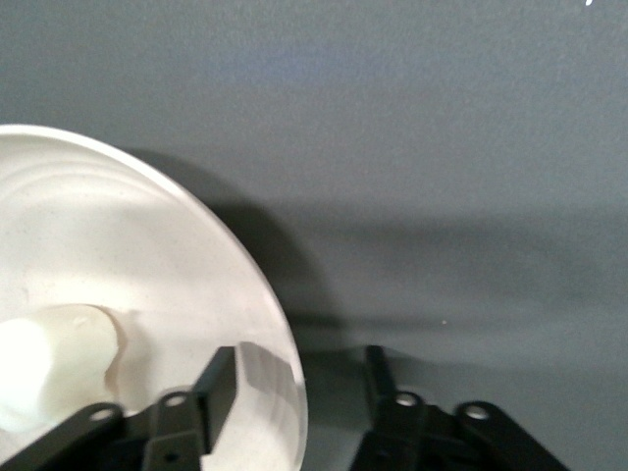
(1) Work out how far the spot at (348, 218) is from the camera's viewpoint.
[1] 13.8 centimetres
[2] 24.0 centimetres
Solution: 1
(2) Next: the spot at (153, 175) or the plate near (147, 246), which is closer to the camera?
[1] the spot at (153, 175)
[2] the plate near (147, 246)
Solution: 1
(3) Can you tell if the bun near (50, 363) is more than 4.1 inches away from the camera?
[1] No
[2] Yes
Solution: 2
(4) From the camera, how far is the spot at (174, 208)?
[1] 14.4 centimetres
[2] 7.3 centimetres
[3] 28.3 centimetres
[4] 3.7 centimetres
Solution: 1
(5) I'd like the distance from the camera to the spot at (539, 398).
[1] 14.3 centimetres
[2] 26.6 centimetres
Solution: 1
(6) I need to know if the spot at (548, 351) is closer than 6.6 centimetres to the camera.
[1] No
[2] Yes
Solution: 1
